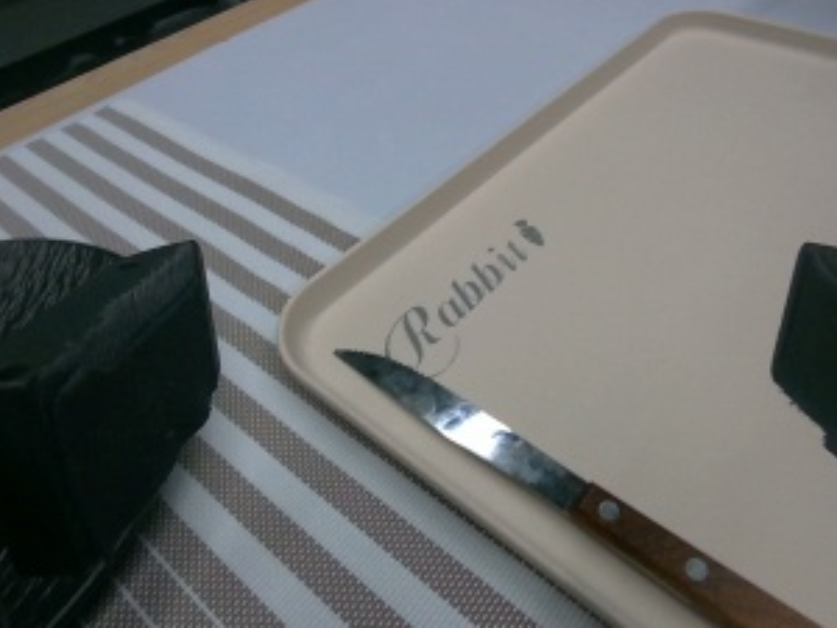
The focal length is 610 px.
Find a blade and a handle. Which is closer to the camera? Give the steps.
Blade: at (461, 422), depth ≈ 20.9 cm
Handle: at (721, 593), depth ≈ 16.5 cm
Compare the depths: 16.5 < 20.9
Answer: handle
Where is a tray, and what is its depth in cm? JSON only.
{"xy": [573, 283], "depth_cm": 25.6}
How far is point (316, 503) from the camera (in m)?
0.199
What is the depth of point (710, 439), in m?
0.201
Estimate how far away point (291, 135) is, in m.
0.355
